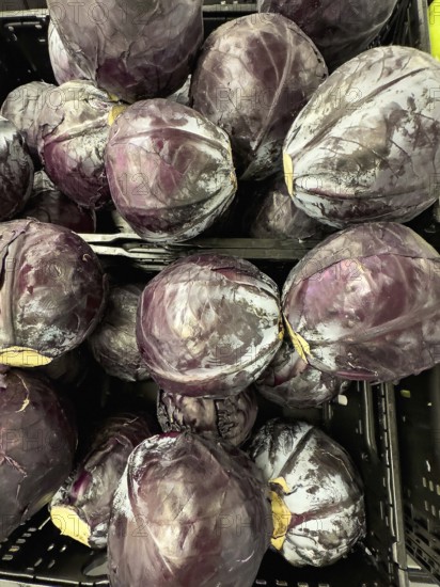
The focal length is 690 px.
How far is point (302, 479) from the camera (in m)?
0.793
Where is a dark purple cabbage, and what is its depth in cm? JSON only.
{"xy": [256, 86], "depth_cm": 72.6}
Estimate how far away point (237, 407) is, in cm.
79.7
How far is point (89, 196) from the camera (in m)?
0.850
